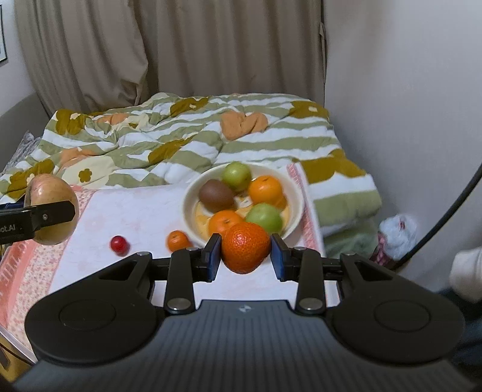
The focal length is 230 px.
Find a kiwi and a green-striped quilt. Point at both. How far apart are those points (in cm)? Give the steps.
Kiwi: at (216, 196), depth ~ 36.6 cm
Green-striped quilt: at (113, 158), depth ~ 82.5 cm
Offset in the image plane ~ 52.2 cm
Depth offset = 82.5 - 36.6 = 45.9 cm
Distance = sqrt(offset in the image plane**2 + depth offset**2) = sqrt(52.2**2 + 45.9**2) = 69.5 cm
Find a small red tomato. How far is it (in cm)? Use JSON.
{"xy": [119, 244], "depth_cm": 31.9}
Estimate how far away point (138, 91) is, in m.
1.23
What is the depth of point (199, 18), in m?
1.05
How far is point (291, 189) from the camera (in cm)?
38.2
